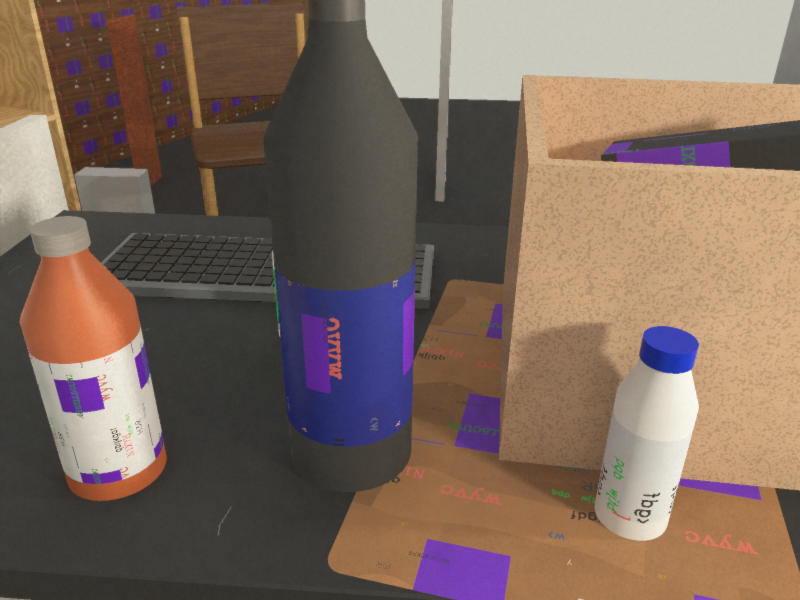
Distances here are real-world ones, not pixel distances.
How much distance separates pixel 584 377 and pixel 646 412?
0.067 meters

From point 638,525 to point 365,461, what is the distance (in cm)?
17.7

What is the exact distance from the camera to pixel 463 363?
0.609 metres

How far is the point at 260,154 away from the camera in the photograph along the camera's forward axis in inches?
85.00

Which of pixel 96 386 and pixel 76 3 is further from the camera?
pixel 76 3

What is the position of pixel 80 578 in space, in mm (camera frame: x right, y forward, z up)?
(-191, 414, -166)

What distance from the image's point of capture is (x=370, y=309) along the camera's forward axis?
16.01 inches

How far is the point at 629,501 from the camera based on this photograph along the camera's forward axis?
425 millimetres

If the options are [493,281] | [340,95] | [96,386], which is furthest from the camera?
[493,281]

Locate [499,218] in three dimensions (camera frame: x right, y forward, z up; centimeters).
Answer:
(42.0, 293.1, 34.4)

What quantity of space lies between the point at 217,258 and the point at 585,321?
0.449 meters

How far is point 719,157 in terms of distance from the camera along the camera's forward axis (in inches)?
20.77

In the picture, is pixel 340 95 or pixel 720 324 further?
pixel 720 324

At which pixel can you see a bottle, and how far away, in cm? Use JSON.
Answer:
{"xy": [344, 255], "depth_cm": 38.6}

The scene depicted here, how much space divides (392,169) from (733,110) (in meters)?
0.380

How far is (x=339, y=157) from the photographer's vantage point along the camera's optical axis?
359 mm

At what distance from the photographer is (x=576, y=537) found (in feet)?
1.438

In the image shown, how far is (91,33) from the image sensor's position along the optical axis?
3277 mm
